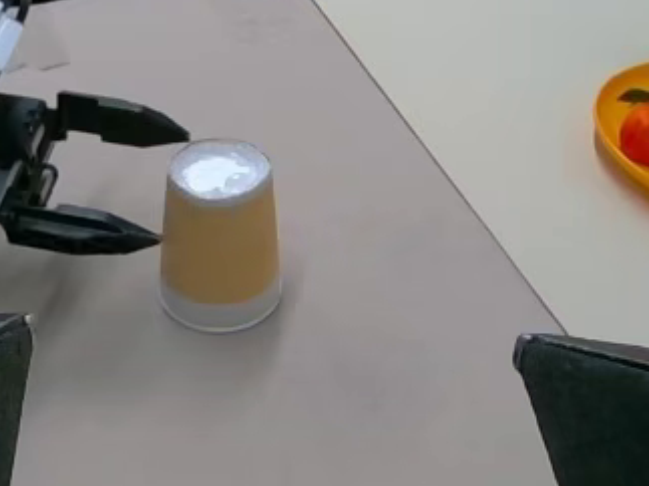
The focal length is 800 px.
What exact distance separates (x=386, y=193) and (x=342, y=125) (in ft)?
0.278

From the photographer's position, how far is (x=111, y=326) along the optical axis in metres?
0.420

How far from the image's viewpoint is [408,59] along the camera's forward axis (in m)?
0.676

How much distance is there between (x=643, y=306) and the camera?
0.468 metres

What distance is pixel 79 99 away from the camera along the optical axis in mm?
416

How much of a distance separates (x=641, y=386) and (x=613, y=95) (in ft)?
1.859

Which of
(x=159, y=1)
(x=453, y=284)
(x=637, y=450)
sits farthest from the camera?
(x=159, y=1)

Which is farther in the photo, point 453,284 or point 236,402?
point 453,284

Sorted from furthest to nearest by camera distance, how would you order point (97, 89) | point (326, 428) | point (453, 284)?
1. point (97, 89)
2. point (453, 284)
3. point (326, 428)

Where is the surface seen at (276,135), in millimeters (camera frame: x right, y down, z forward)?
(-35, -76, 573)

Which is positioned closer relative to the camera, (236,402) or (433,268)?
(236,402)

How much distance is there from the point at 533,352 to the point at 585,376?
1.5cm

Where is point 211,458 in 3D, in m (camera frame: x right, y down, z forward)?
(-0.053, 0.101, 0.366)

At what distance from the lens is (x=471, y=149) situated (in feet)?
1.898

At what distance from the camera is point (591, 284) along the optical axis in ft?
1.573

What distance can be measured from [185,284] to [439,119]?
27.6 centimetres

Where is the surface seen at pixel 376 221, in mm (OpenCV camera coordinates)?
(31, -13, 508)

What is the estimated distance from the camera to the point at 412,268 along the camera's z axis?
479 mm

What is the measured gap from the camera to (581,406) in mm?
92

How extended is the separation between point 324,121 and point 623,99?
205 mm

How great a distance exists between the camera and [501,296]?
0.467 meters

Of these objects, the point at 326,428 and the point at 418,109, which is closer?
the point at 326,428

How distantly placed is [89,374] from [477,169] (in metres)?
0.299
